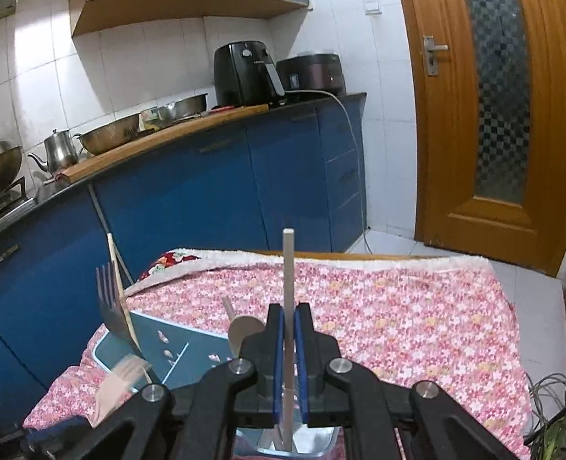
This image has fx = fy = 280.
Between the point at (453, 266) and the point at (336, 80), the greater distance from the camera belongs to the point at (336, 80).
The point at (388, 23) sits 98.0 centimeters from the camera.
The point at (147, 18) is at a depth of 82.7 centimeters.
